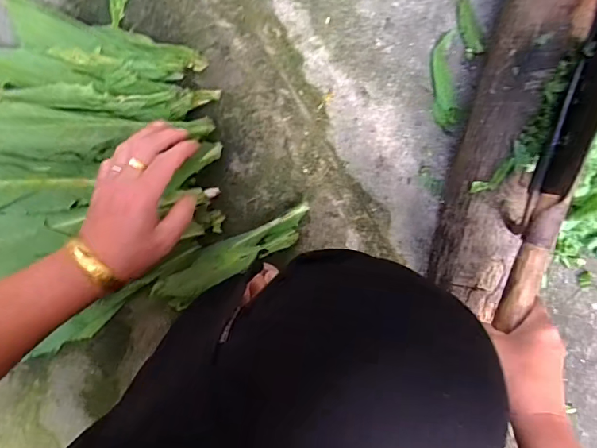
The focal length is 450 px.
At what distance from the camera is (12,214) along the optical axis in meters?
0.519

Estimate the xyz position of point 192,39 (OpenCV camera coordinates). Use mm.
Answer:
(-132, -229, 564)

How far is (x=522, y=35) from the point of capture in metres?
0.535

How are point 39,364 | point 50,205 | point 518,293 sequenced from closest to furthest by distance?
point 518,293 → point 50,205 → point 39,364

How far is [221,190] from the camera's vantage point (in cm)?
58.0

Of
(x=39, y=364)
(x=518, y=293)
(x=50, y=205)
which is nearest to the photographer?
(x=518, y=293)

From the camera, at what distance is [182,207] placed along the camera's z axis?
439 mm

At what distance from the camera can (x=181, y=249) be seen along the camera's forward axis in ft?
1.901

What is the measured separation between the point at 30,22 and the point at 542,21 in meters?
0.602

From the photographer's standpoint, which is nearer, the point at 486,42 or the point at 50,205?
the point at 50,205

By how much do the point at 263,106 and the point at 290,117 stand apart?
0.036m

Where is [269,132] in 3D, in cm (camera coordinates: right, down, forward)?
(-3.7, -11.6, 57.4)

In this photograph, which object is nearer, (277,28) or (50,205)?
(50,205)

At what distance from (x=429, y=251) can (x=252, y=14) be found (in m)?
0.424

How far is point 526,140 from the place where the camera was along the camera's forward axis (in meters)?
0.526

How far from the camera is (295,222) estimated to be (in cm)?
57.9

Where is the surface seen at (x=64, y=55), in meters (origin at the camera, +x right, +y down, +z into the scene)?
(-0.280, -0.202, 0.543)

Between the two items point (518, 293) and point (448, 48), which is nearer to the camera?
point (518, 293)

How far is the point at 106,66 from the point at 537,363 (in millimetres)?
556

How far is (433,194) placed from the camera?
0.655m

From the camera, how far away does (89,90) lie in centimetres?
52.9

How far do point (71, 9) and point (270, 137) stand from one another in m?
0.292

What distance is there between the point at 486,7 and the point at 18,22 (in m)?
0.604
